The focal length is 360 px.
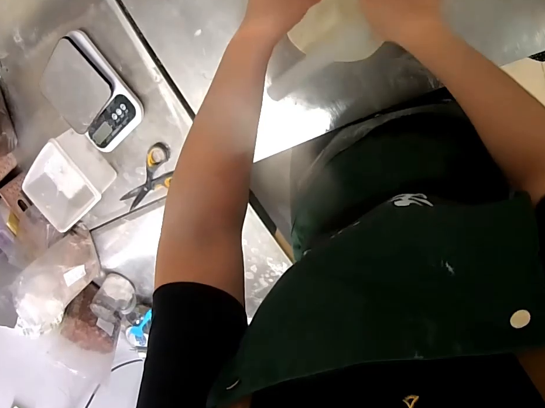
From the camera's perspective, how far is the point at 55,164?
684mm

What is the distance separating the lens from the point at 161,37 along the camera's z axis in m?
0.473

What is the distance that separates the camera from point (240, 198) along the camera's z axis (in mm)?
354

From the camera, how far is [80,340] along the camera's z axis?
84.0cm

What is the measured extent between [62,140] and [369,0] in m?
0.540

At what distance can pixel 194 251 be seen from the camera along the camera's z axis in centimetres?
30.4

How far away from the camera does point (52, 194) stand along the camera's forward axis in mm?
711

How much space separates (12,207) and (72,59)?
431 millimetres

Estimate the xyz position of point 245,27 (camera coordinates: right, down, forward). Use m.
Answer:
(-0.029, -0.178, 0.331)

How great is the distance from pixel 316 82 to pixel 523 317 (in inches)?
15.33

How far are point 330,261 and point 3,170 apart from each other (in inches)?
32.14

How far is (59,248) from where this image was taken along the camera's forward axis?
2.480ft

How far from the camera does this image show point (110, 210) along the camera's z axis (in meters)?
0.724

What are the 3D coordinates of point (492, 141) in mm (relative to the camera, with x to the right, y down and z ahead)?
(221, -61, 309)

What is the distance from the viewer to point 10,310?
0.557 metres

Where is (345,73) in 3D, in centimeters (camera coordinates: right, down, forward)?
(9.4, -16.8, 43.5)
